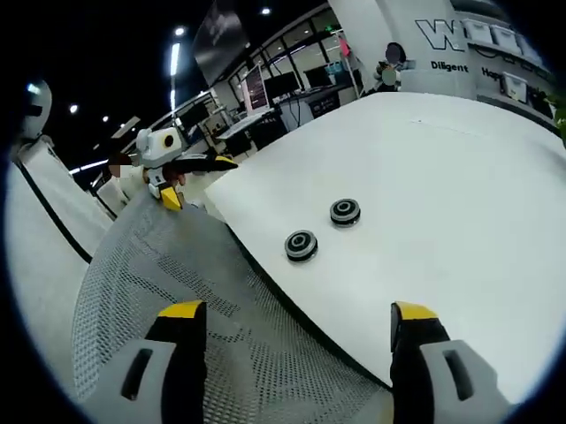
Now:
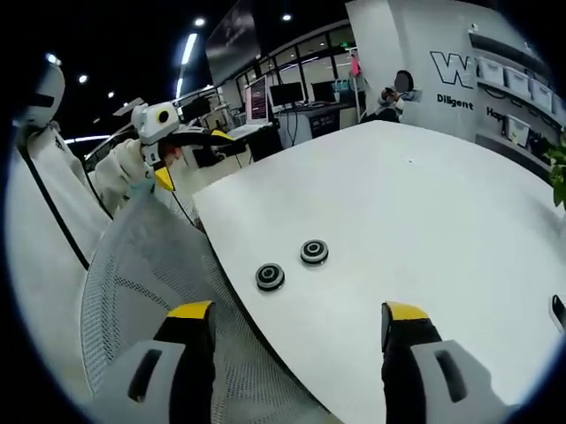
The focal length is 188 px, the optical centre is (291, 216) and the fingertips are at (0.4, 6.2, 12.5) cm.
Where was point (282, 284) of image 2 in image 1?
[315, 251]
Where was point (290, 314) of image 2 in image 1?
[329, 282]
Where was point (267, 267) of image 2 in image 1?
[297, 234]
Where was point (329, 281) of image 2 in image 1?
[366, 240]
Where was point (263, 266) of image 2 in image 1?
[293, 234]
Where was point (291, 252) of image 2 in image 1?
[320, 215]
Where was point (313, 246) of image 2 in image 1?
[343, 205]
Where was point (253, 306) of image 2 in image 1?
[284, 280]
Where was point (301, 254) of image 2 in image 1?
[331, 216]
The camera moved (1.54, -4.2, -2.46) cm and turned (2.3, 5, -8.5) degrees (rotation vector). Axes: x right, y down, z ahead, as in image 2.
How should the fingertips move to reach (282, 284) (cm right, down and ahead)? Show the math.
Match in image 1: (315, 251)
Lens distortion: too large to triangulate
Depth ~ 26.5 cm
Right of the camera ~ -1.3 cm
Down from the camera ~ 10.0 cm
Offset = (right, down, depth) - fingertips = (-1.3, 10.0, 26.5) - (0.4, 6.2, 12.5) = (-1.7, 3.8, 14.0) cm
Would the fingertips close on that exact spot? no
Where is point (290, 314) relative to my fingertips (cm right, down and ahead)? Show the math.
Match in image 1: (329, 282)
Lens distortion: too large to triangulate
Depth ~ 22.4 cm
Right of the camera ~ -0.1 cm
Down from the camera ~ 12.8 cm
Offset = (right, down, depth) - fingertips = (-0.1, 12.8, 22.4) - (0.4, 6.2, 12.5) = (-0.5, 6.6, 9.9) cm
Would the fingertips close on that exact spot? no
